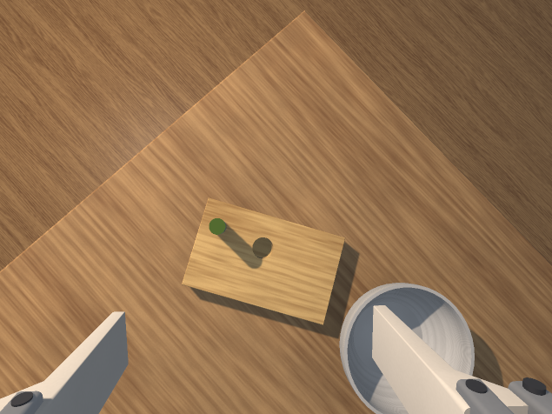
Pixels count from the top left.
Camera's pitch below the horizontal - 81 deg
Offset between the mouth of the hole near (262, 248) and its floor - 0.5 in
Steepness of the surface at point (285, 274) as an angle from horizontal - 0 deg
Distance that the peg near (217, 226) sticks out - 1.2 in
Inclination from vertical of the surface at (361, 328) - 90 deg
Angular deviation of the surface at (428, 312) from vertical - 44 deg
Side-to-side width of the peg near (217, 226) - 0.5 in
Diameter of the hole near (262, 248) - 0.7 in
